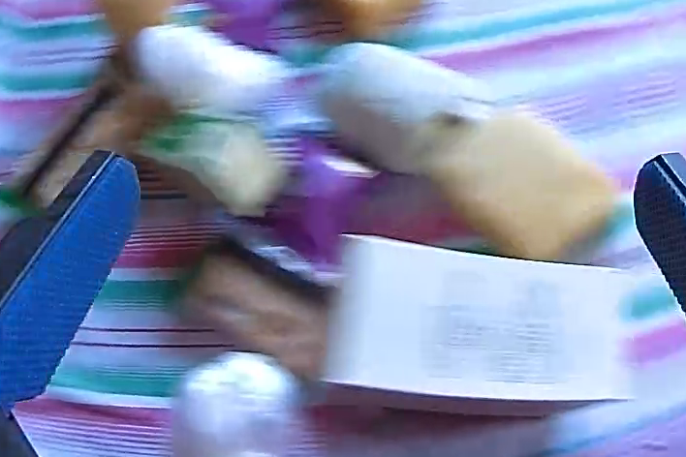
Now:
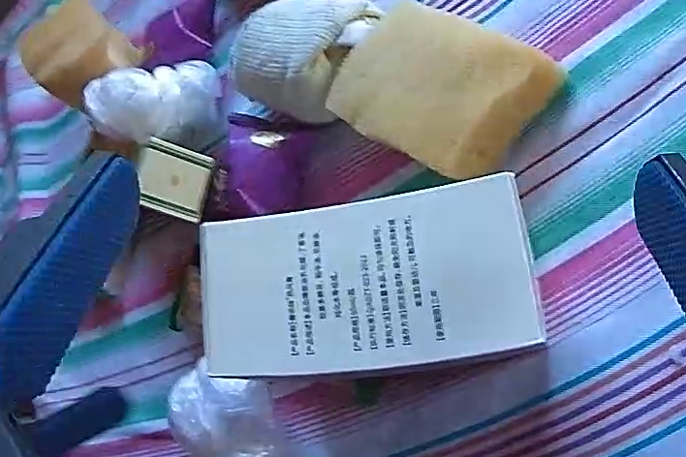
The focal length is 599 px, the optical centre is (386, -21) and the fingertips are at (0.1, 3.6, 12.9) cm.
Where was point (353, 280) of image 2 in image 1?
[487, 320]
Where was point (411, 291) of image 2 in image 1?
[538, 340]
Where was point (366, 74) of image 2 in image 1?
[478, 151]
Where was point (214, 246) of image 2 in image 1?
[381, 263]
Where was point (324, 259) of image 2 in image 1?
[461, 298]
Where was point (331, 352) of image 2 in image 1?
[456, 377]
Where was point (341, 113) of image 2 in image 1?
[435, 173]
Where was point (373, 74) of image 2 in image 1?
[484, 153]
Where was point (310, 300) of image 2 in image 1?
[445, 329]
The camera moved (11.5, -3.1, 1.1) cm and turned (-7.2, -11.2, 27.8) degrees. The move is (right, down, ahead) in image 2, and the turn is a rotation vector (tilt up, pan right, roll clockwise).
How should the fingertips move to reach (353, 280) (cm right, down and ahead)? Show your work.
Same point in image 1: (487, 320)
Lens distortion: too large to triangulate
Depth by eye ≈ 14.9 cm
Right of the camera ≈ -0.9 cm
Down from the camera ≈ 8.2 cm
Offset = (right, down, depth) - fingertips = (-0.9, 8.2, 14.9) - (0.1, 3.6, 12.9) = (-1.0, 4.6, 2.0) cm
Between the fingers? no
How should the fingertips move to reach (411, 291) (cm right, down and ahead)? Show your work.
Same point in image 1: (538, 340)
Lens distortion: too large to triangulate
Depth by eye ≈ 14.4 cm
Right of the camera ≈ 0.7 cm
Down from the camera ≈ 8.3 cm
Offset = (right, down, depth) - fingertips = (0.7, 8.3, 14.4) - (0.1, 3.6, 12.9) = (0.6, 4.7, 1.5) cm
Between the fingers? no
